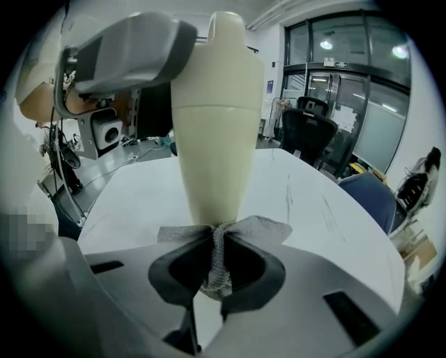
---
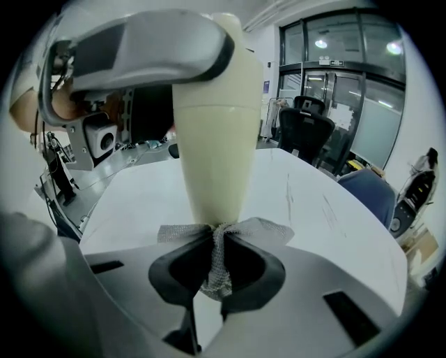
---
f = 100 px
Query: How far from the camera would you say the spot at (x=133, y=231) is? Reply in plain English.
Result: It's roughly 13.3 cm from the lens.
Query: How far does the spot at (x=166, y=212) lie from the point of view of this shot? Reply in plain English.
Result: Depth: 17.3 cm.
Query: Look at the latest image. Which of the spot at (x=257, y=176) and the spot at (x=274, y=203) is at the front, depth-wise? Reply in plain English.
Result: I'd say the spot at (x=274, y=203).
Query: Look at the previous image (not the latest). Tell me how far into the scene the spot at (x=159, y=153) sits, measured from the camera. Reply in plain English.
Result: Approximately 230.0 cm.
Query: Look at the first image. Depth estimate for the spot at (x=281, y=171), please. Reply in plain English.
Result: It's about 30.5 cm away.
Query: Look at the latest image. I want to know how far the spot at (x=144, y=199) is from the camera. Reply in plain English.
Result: That's 19.1 cm.
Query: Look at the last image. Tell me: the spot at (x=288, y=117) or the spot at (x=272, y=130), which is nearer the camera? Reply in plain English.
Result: The nearer one is the spot at (x=288, y=117).
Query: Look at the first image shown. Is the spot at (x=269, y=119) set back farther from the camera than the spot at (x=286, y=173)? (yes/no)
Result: Yes
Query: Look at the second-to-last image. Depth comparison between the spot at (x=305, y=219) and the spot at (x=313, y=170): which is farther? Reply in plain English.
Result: The spot at (x=313, y=170) is more distant.
